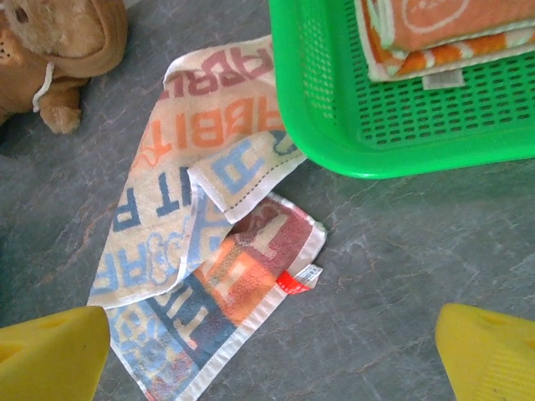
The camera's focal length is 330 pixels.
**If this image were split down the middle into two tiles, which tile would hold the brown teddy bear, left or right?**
left

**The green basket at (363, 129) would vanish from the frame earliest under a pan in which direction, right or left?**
left

